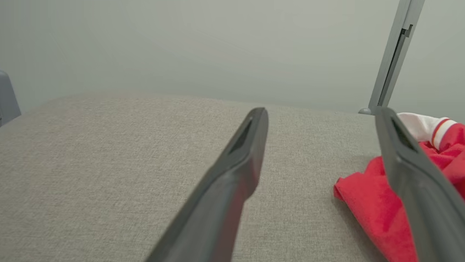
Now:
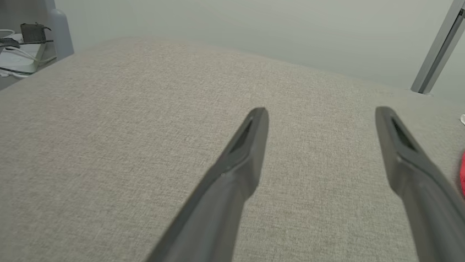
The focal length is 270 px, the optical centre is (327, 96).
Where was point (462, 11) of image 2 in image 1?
[403, 30]
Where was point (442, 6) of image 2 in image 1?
[384, 29]
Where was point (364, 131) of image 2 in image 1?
[302, 167]
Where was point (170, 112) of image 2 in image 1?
[101, 176]
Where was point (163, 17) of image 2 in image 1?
[110, 67]
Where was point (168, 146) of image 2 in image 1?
[96, 214]
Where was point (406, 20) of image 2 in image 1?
[352, 45]
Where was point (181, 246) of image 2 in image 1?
on the gripper
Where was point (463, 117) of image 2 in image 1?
hidden
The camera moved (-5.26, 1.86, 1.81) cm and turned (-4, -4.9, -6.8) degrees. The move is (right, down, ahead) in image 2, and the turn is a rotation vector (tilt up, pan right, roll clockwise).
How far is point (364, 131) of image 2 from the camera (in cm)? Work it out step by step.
In image 1: (302, 167)
Lens distortion: small
Without the rotation = (302, 167) rotated by (4, 4.9, 6.8) degrees = (318, 145)
Shift in x = 318 - 364 = -46 px
Pixels from centre = 318 - 327 = -9 px
Depth = (focal length * move right - pixels from centre * move ahead) / shift = (270 * (-5.26) - (-9) * 1.81) / (-46) = (-1420.2 - (-16.29)) / (-46) = -1403.91 / (-46) = 30.5 cm
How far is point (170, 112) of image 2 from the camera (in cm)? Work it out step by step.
In image 1: (101, 176)
Lens distortion: too large to triangulate
Depth by eye: about 25.9 cm
